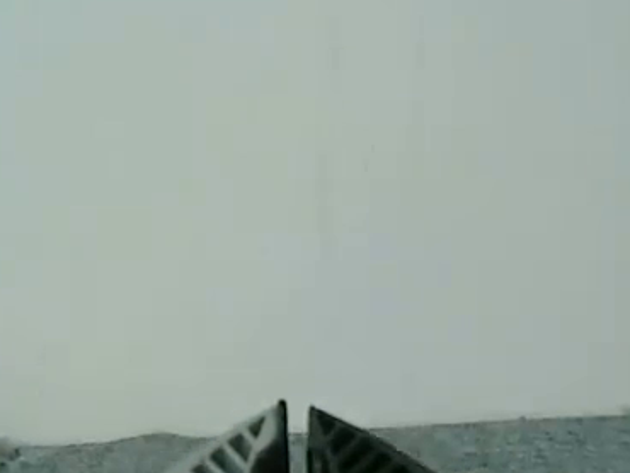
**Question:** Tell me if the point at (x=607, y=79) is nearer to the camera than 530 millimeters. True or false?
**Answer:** true

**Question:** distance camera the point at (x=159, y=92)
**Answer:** around 396 millimeters

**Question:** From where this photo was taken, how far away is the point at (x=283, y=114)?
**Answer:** around 397 millimeters

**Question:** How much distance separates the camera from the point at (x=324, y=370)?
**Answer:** around 472 millimeters

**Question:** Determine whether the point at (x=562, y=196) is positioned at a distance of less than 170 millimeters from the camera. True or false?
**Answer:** false

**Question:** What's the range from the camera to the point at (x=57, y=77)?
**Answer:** around 395 millimeters

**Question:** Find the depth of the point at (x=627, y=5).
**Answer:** around 373 millimeters

